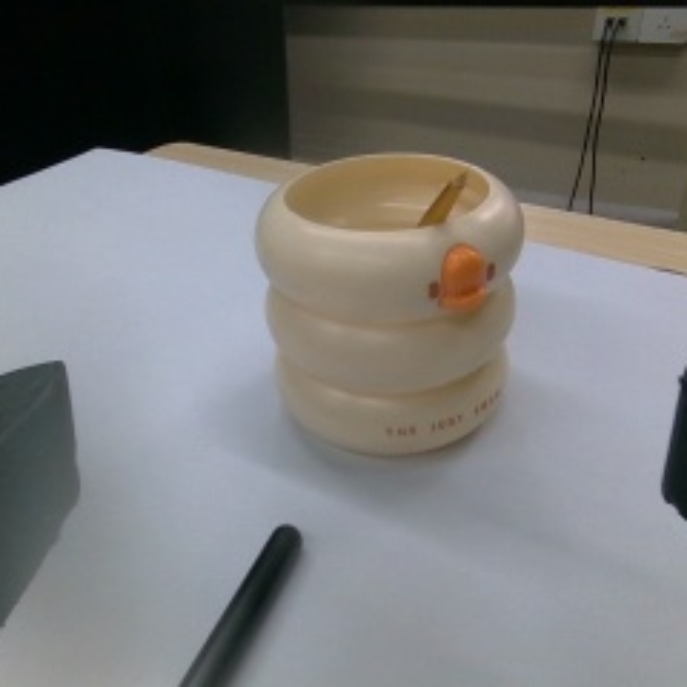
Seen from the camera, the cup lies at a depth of 206 millimetres.
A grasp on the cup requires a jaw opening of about 95 millimetres.
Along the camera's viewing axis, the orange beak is 203 millimetres out.
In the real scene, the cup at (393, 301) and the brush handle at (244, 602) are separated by 108 millimetres, point to point.
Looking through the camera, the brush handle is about 197 millimetres away.
